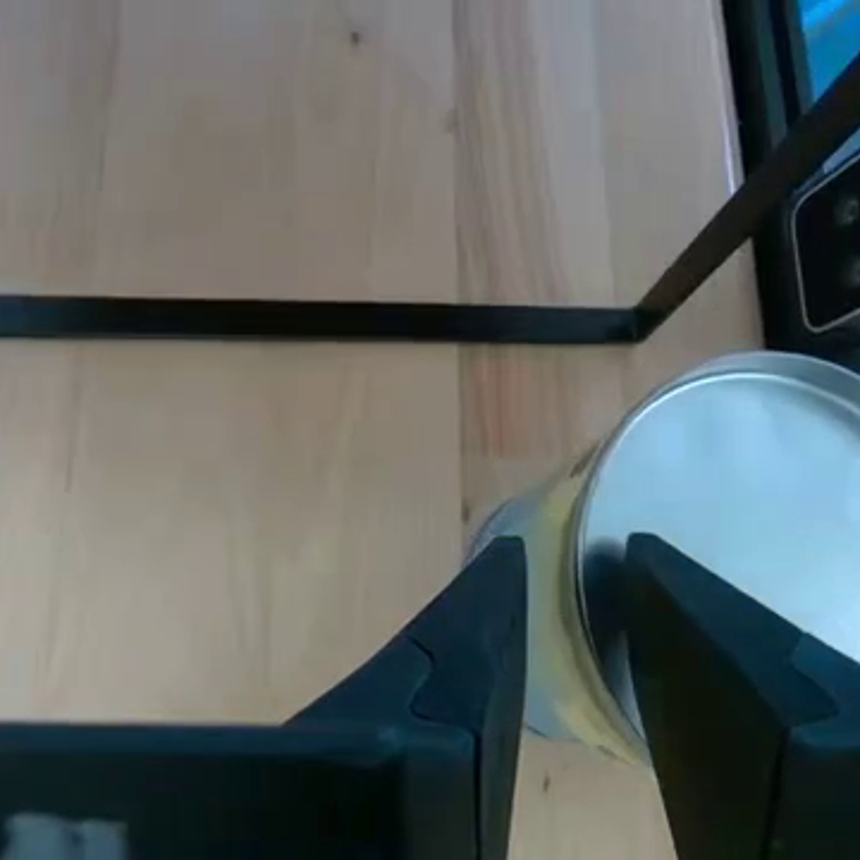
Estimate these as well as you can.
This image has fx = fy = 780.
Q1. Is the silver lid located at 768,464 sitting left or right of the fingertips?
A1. Right, as far as I can tell.

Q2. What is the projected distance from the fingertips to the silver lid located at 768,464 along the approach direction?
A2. The silver lid located at 768,464: 2.0cm.

